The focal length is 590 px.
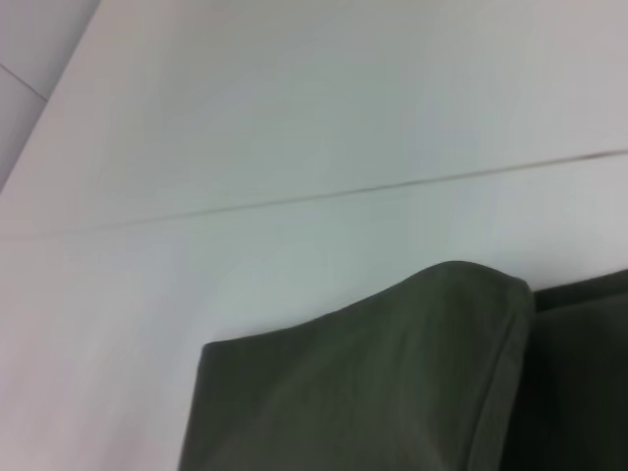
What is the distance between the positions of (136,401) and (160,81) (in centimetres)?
37.0

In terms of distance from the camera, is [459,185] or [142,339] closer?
[459,185]

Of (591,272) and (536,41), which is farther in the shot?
(536,41)

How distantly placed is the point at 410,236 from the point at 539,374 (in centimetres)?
11.8

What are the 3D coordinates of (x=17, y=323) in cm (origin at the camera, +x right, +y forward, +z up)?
(-28.6, 56.7, -8.1)

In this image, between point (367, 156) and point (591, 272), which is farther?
point (367, 156)

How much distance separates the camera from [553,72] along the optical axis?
0.369 m

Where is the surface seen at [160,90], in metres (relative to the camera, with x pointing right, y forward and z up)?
(-0.172, 0.644, 0.158)

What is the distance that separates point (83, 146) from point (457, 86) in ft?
1.475

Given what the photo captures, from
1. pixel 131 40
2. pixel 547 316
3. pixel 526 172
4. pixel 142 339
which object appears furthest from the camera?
pixel 131 40

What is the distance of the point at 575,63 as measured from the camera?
0.363m

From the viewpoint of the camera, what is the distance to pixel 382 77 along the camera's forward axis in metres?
0.455

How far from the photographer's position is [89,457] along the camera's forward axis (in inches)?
16.60

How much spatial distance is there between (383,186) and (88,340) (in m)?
0.276

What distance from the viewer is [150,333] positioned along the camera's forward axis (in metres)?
0.454

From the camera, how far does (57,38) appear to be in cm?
83.4

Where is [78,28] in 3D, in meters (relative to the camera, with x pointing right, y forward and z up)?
(-0.347, 0.860, 0.299)

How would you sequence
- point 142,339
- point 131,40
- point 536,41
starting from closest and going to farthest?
point 536,41, point 142,339, point 131,40

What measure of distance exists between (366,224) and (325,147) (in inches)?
3.50

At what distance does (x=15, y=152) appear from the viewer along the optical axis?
0.786m

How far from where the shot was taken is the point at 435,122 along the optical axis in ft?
1.320

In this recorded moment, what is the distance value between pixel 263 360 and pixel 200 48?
0.402 m

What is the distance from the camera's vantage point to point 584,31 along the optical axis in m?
0.372
